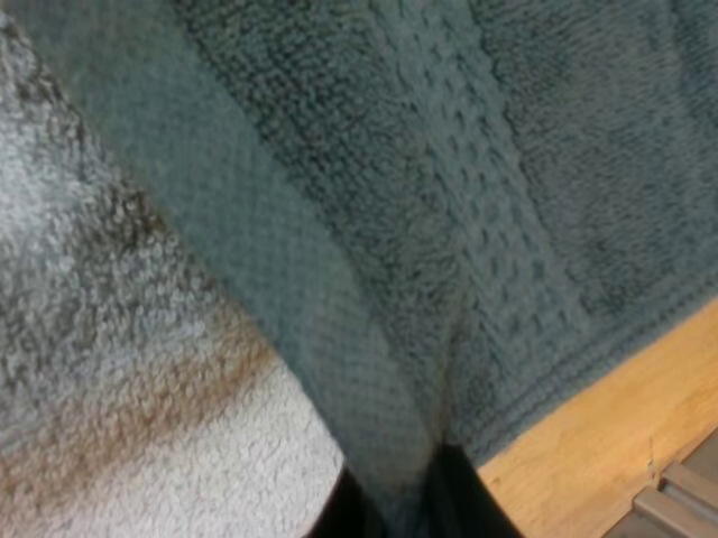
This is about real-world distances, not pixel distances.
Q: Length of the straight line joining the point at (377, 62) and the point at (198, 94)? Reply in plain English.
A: Roughly 1.1 in in a straight line.
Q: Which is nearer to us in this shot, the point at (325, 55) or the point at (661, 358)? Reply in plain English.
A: The point at (325, 55) is closest.
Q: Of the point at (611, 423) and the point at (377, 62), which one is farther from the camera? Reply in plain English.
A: My answer is the point at (611, 423).
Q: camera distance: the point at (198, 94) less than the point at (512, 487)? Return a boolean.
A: true
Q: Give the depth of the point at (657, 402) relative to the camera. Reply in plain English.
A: 10.5 in.
